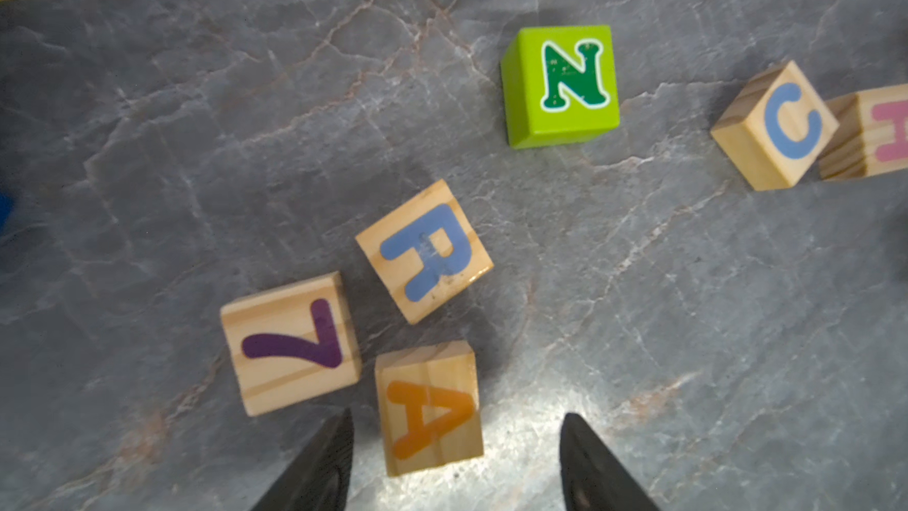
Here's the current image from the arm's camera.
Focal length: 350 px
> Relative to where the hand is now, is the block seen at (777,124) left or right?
right
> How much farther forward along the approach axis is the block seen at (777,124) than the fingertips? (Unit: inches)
2.3in
